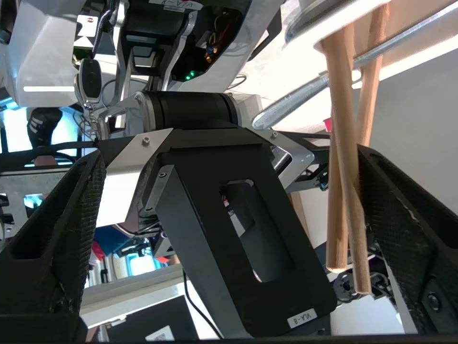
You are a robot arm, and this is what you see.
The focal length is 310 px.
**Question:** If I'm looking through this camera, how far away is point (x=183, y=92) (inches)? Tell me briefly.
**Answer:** The estimated depth of point (x=183, y=92) from the camera is 19.9 inches.

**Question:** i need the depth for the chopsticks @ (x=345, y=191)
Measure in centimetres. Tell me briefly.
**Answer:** Measured from the camera, the chopsticks @ (x=345, y=191) is 11.1 centimetres away.

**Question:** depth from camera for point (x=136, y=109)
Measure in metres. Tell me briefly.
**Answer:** The camera is separated from point (x=136, y=109) by 0.488 metres.

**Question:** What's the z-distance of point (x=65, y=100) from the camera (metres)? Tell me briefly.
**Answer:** The estimated depth of point (x=65, y=100) from the camera is 0.724 metres.

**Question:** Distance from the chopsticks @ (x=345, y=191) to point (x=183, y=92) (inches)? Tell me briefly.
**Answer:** Point (x=183, y=92) and the chopsticks @ (x=345, y=191) sit about 17.1 inches from each other.

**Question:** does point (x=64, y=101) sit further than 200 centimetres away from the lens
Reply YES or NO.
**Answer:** NO.

